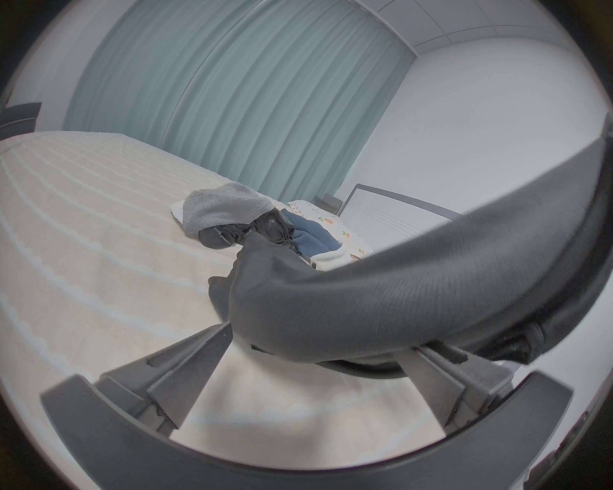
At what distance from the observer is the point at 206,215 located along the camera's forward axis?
27.9 cm

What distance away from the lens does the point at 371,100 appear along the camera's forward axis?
4.263 feet

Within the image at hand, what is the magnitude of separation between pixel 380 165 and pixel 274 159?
2.981ft

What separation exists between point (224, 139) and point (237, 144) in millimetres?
121

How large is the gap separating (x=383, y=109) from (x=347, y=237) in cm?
164.7

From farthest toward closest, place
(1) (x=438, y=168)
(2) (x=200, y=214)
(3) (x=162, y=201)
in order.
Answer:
(1) (x=438, y=168), (3) (x=162, y=201), (2) (x=200, y=214)

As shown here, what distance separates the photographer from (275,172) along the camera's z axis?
1427mm

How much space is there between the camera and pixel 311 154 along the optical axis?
4.777ft

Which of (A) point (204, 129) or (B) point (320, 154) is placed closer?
(A) point (204, 129)

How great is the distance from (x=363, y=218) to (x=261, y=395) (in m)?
1.142

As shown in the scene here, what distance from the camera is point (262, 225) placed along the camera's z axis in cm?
39.2

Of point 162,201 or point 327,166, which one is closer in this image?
point 162,201

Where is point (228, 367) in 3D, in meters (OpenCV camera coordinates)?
(-0.078, 0.123, 0.132)

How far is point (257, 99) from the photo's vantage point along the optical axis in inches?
42.28

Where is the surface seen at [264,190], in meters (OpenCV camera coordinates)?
(-0.385, -0.505, 1.480)

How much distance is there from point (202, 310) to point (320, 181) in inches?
64.87

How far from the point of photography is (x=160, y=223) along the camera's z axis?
0.842 ft

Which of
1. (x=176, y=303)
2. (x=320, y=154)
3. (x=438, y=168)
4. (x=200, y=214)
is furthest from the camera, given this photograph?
(x=320, y=154)

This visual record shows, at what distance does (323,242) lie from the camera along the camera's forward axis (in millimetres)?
447

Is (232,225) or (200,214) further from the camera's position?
(232,225)

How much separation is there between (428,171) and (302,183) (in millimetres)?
1126

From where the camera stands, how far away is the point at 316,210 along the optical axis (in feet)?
3.404

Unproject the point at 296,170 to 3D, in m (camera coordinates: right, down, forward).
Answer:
(-0.089, -0.712, 1.500)
